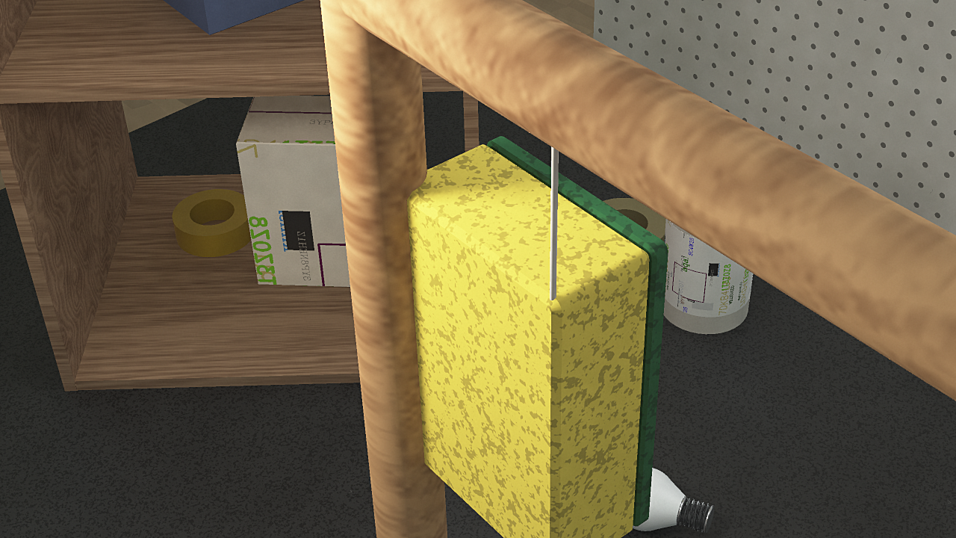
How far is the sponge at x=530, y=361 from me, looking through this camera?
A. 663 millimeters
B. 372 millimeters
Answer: B.
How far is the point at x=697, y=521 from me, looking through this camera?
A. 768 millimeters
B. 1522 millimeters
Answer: A.
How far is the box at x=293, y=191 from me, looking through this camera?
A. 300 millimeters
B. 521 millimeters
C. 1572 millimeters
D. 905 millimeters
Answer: D.
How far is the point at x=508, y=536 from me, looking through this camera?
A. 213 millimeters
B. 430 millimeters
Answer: B.
